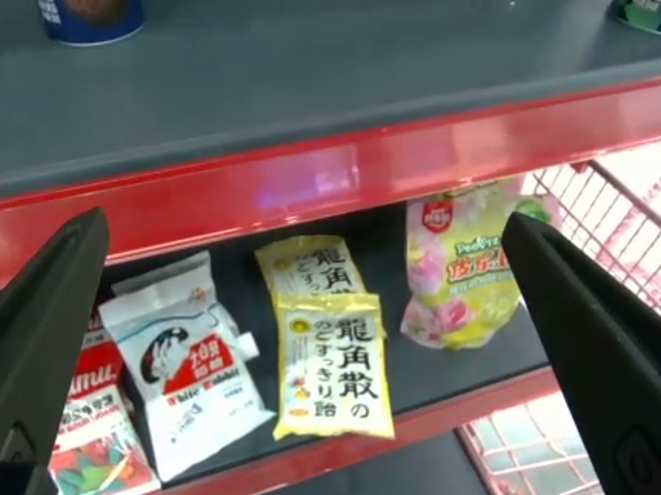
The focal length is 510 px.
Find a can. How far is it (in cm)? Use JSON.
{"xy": [89, 0], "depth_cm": 30.4}
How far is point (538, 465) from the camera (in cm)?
89.1
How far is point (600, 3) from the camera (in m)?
0.357
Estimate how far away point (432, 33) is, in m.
0.325
